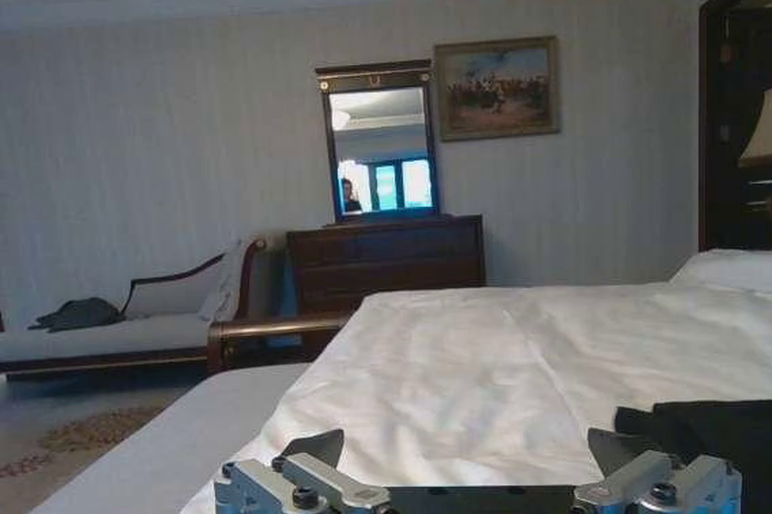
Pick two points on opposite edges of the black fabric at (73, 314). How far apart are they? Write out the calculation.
Physical size ≈ 47.4 cm
Opposite edges: (37, 320), (115, 309)
Apparent size = √((115 - 37)² + (320 - 309)²) = 79 px
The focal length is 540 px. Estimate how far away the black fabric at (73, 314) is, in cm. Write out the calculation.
Distance = focal length · physical size / apparent size = 540 · 47.4 / 79 = 324.0 cm
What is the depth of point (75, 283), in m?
3.63
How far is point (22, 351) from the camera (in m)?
2.98
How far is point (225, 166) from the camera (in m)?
3.56
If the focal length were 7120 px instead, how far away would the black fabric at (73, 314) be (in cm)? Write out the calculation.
Distance = focal length · physical size / apparent size = 7120 · 47.4 / 79 = 4272.0 cm
